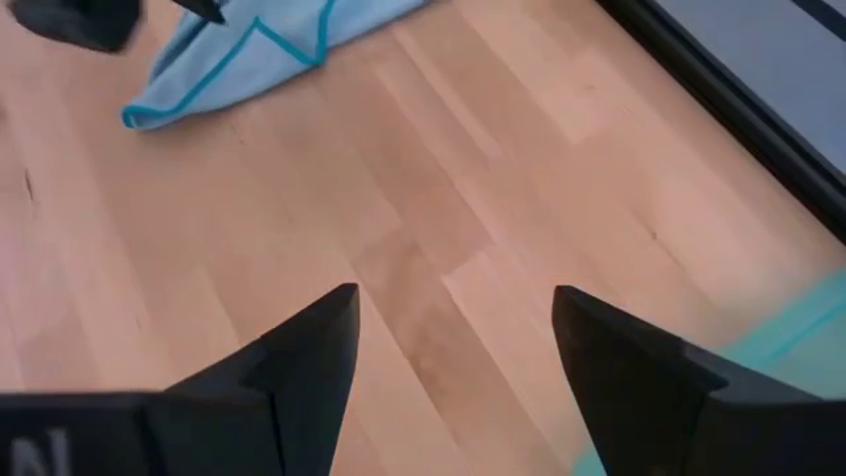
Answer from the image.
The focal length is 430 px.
How much do the fingers need to go left or right to get in line with the light blue towel at (221, 61)? Use a full sentence. -> Measured sideways from the fingers, the position of the light blue towel at (221, 61) is 0.179 m left.
After going 0.1 m forward, am I still short of the light blue towel at (221, 61)? Reply YES or NO. -> YES
